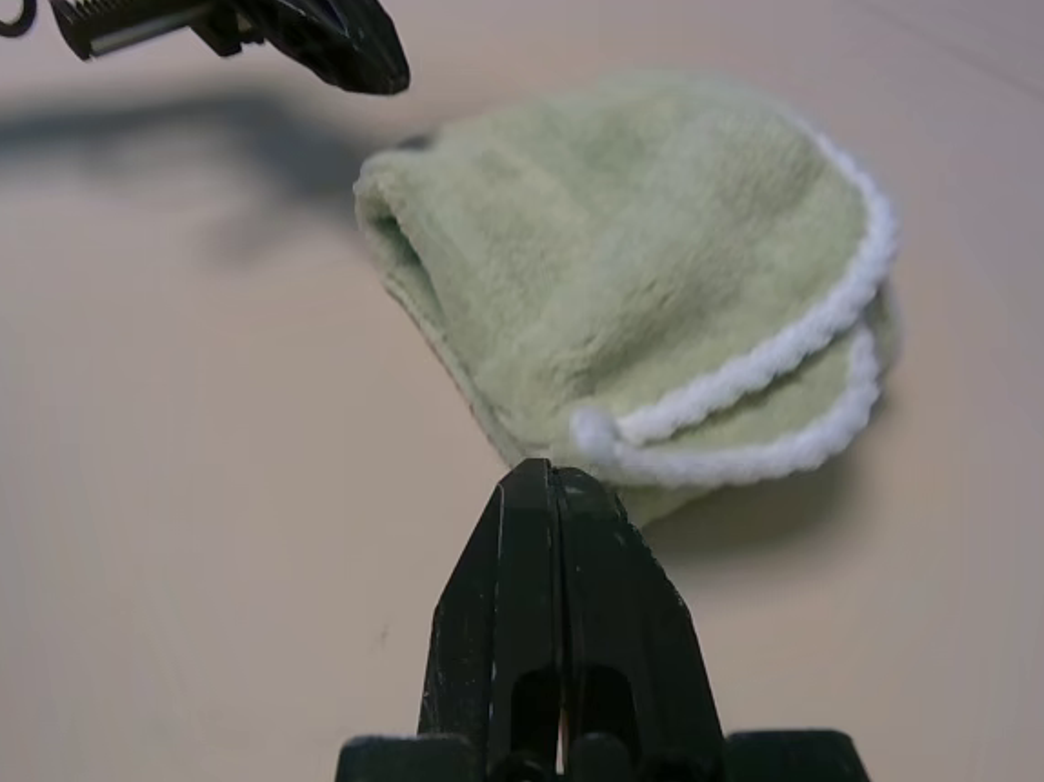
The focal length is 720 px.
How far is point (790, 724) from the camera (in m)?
0.167
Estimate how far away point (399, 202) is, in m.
0.232
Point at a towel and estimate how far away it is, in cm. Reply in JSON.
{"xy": [628, 288], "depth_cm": 18.7}
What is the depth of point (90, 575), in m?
0.183
